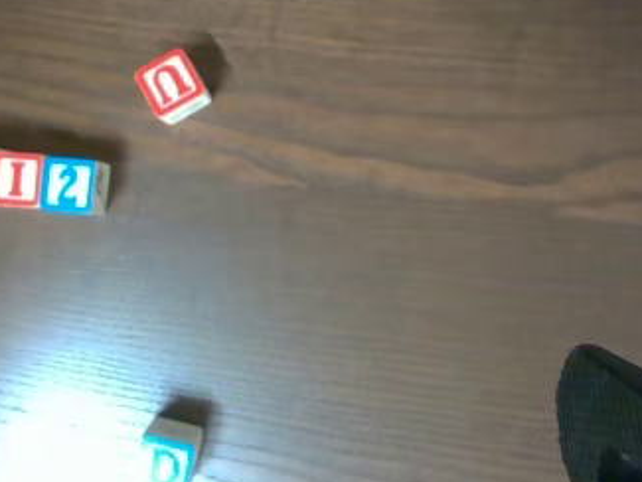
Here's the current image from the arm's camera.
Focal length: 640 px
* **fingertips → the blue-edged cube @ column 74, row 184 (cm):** 27.6
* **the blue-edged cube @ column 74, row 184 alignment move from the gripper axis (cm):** left 9.2 / down 8.6
